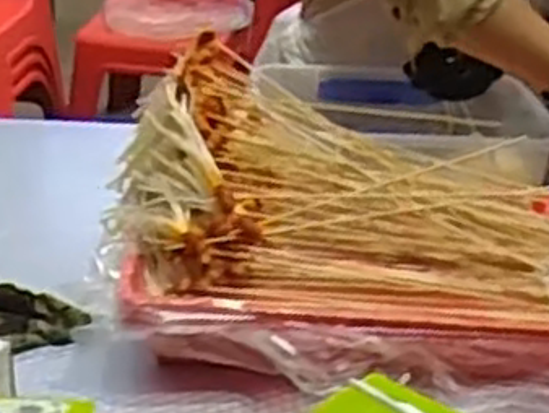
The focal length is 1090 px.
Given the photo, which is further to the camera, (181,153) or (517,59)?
(517,59)

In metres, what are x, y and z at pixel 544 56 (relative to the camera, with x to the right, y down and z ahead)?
(0.260, -0.144, 1.050)

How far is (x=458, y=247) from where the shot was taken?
92.6 cm

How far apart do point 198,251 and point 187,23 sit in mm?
1795

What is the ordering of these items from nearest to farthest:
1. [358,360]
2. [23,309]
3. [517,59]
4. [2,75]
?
[358,360]
[23,309]
[517,59]
[2,75]

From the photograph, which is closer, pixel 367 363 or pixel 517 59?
pixel 367 363

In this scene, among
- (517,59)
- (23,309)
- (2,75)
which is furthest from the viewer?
(2,75)

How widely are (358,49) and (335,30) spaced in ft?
0.126

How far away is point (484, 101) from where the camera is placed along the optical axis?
1.266m

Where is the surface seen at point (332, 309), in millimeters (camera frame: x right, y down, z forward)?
(45, 80, 840)

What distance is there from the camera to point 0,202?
4.122 feet

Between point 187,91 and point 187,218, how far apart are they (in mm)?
113

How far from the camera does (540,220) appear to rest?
1.030 m

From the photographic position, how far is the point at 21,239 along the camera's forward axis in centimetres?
123.6

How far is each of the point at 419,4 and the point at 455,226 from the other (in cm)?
24.0

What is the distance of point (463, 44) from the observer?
3.524 ft

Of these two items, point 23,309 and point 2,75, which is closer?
point 23,309

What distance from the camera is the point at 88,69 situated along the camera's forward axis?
2.569 meters

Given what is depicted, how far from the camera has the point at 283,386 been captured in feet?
2.759

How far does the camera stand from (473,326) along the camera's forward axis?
2.771ft

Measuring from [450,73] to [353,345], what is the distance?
1.457 ft

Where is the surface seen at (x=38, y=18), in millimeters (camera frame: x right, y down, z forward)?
(-528, -419, 2422)

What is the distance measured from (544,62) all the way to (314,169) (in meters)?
0.271
